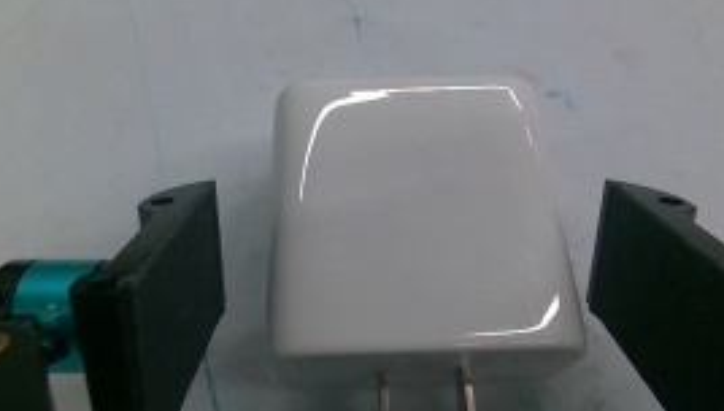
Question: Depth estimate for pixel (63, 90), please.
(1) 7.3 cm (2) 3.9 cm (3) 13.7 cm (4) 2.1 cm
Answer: 3

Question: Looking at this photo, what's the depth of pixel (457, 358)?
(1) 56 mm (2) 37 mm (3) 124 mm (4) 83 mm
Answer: 4

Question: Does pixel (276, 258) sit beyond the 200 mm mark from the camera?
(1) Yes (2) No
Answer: 2

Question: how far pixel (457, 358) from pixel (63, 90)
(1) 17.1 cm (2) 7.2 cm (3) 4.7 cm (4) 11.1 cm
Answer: 4

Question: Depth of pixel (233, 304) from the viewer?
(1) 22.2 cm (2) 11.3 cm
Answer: 2

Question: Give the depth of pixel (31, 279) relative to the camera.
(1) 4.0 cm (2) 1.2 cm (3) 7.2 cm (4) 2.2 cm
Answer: 3

